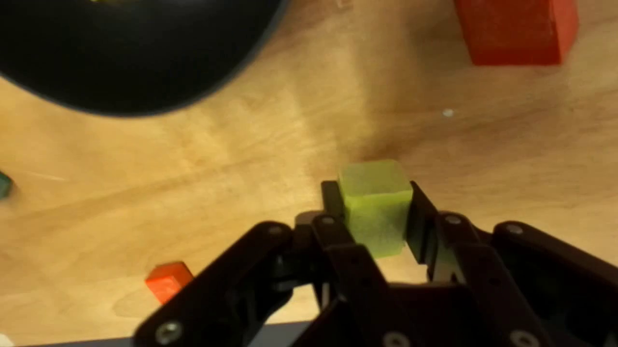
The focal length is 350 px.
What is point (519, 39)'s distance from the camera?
13.8 centimetres

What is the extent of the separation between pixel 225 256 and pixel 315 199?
133 millimetres

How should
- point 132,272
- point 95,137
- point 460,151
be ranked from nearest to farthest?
point 460,151
point 95,137
point 132,272

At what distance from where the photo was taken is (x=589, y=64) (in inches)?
6.71

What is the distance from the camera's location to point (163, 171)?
242mm

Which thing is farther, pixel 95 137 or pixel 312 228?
pixel 95 137

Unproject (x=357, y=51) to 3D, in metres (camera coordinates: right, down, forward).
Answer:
(0.024, -0.065, 0.184)

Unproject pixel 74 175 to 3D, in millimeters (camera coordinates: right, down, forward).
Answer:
(-170, 0, 256)

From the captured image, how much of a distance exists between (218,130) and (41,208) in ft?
0.567

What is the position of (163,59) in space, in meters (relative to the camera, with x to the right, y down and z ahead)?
(-0.075, -0.060, 0.182)

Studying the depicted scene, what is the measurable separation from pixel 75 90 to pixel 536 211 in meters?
0.255

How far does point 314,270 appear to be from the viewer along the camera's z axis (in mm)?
121

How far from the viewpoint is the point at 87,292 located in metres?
0.322

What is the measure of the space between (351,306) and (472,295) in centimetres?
3.0

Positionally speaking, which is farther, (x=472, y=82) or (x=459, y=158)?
(x=459, y=158)

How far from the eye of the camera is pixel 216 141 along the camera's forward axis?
224mm

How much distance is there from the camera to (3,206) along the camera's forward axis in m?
0.284

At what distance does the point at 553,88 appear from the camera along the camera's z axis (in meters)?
0.178

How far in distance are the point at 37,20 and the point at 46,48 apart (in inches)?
0.60

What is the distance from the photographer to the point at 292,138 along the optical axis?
21.4cm

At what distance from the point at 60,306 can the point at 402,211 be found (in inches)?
13.98

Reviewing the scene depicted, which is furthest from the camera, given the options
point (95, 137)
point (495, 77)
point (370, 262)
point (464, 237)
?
point (95, 137)

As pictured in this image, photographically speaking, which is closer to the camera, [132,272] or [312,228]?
[312,228]
